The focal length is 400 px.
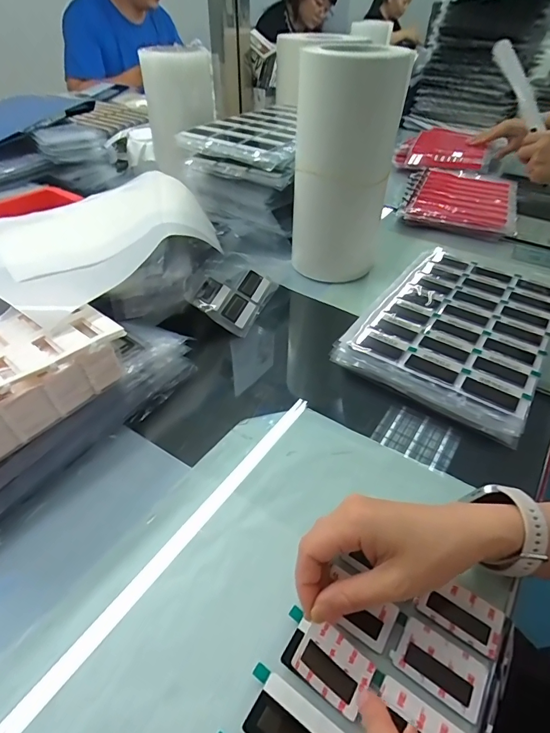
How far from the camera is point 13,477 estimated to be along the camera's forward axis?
0.325 metres

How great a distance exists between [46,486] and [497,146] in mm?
1325

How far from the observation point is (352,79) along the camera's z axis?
44.2 cm

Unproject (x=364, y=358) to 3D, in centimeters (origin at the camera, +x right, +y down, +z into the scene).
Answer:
(10.2, -0.9, 45.3)

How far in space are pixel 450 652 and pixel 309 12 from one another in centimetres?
257.7

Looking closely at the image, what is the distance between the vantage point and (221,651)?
0.887 ft

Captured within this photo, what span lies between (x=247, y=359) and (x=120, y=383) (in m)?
1.069

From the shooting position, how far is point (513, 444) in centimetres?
39.9

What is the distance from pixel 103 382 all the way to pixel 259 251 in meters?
0.386

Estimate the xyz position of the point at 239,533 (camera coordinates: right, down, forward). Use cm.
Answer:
(-3.0, 13.9, 33.2)

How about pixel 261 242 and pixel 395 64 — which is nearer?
pixel 395 64

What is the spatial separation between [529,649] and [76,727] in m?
0.455

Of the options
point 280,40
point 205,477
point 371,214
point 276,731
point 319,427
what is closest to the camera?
point 276,731

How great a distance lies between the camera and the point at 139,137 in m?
0.873

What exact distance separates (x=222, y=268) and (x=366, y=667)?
480 millimetres

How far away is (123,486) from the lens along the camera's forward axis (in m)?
0.361

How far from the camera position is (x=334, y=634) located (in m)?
0.263

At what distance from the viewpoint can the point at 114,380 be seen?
1.256ft

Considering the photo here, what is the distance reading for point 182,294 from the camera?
1.640ft

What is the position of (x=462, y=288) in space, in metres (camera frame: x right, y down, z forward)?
(0.260, -0.108, 0.554)

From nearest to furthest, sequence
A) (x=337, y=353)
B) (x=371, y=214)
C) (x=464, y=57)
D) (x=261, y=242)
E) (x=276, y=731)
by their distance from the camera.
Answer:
(x=276, y=731), (x=337, y=353), (x=371, y=214), (x=261, y=242), (x=464, y=57)

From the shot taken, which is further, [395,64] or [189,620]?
[395,64]

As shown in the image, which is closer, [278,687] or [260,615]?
[278,687]
